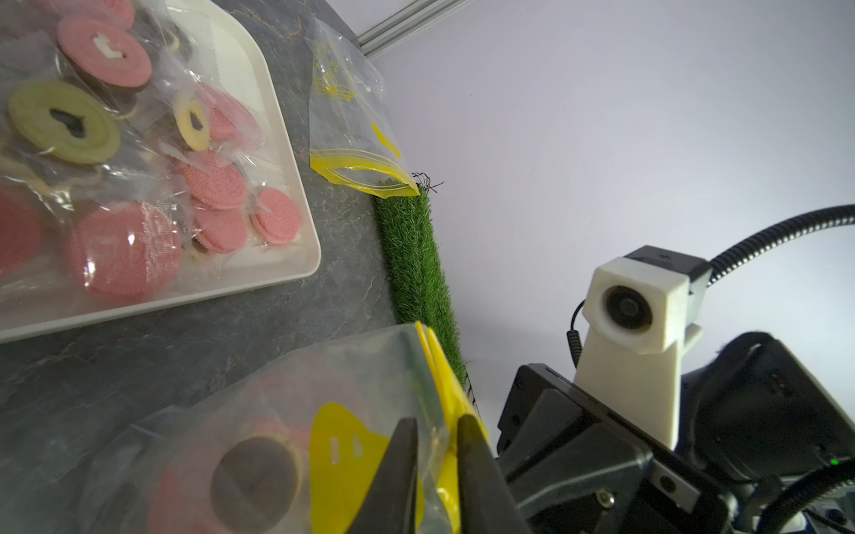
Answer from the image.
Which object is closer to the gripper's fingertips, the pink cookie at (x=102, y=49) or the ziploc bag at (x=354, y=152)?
the pink cookie
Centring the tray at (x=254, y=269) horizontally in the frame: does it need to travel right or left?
right
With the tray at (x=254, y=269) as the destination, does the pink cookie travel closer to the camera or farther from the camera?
farther
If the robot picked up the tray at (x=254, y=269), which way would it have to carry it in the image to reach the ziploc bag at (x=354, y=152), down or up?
up
